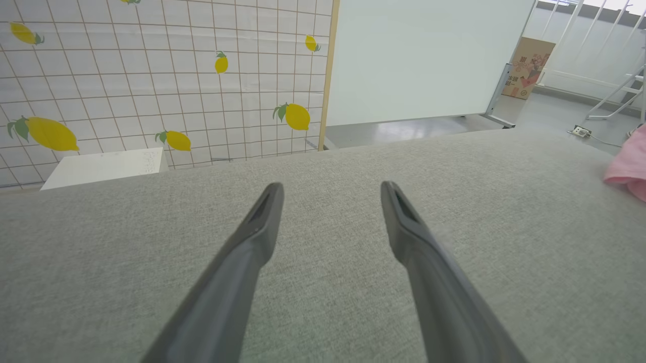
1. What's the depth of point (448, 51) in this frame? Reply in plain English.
About 1.048 m from the camera.
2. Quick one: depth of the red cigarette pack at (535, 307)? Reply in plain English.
This image doesn't seem to have a red cigarette pack in it.
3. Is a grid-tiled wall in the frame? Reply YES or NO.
YES
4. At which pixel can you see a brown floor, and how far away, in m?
The camera can't see the brown floor from here.
